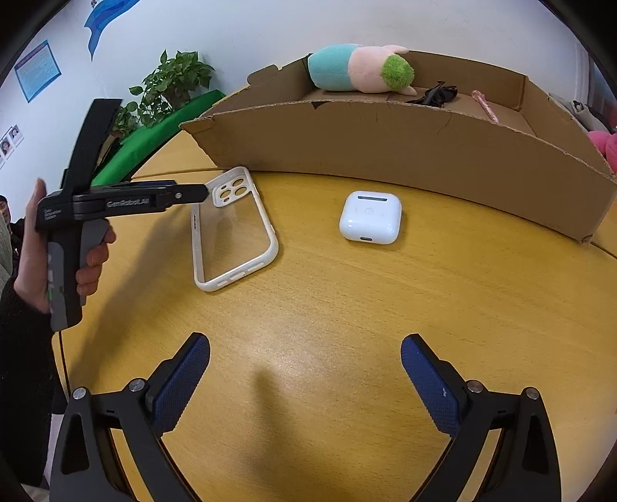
Judging by the image, how wide do you think the white earbud case at (370, 217) is? Reply in plain English.
42 millimeters or so.
Range to the teal-and-pink plush at (359, 70)? Reply in plain English.
269 millimeters, roughly.
depth check: the cardboard box at (386, 143) vs the potted plant at (170, 85), which is farther
Reply in plain English.
The potted plant is the more distant one.
